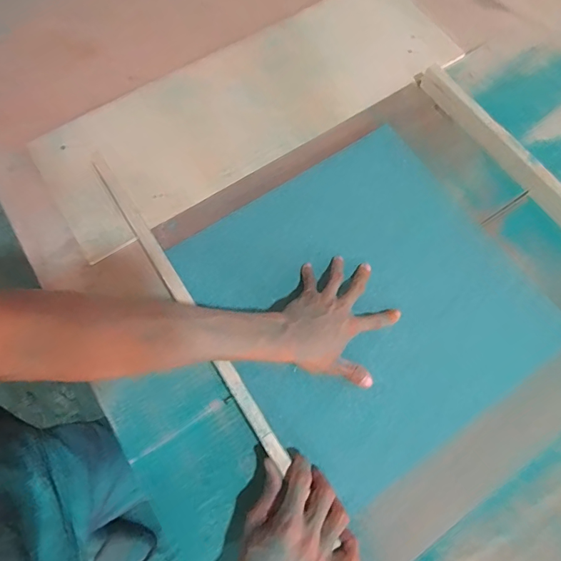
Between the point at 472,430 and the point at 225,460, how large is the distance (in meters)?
0.306

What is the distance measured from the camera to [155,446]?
540 mm

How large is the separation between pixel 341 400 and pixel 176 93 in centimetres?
54.6

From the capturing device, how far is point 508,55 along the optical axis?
0.730 metres

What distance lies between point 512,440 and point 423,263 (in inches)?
9.54

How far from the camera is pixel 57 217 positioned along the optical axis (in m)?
0.637

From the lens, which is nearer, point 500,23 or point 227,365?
point 227,365

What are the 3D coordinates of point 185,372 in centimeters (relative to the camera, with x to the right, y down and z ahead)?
(-12.5, 12.1, 56.9)

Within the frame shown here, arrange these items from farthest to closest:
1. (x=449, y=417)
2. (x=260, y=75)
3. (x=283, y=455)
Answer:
1. (x=260, y=75)
2. (x=449, y=417)
3. (x=283, y=455)

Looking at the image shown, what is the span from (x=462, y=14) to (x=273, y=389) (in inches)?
29.36

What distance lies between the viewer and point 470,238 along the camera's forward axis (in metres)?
0.604

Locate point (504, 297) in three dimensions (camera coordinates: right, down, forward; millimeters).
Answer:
(304, 23, 578)

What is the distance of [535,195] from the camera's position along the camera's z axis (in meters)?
0.617

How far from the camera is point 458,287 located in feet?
1.913

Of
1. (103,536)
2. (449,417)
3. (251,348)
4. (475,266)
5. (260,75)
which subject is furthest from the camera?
(103,536)

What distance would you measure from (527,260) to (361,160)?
10.89 inches

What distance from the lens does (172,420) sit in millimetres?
551

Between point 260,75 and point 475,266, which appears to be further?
point 260,75

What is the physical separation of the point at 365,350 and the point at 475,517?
0.731 feet

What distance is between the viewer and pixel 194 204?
635 millimetres

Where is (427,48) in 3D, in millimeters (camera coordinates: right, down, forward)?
(258, -406, 723)

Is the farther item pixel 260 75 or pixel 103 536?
pixel 103 536

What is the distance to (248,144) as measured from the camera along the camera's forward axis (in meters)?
0.660
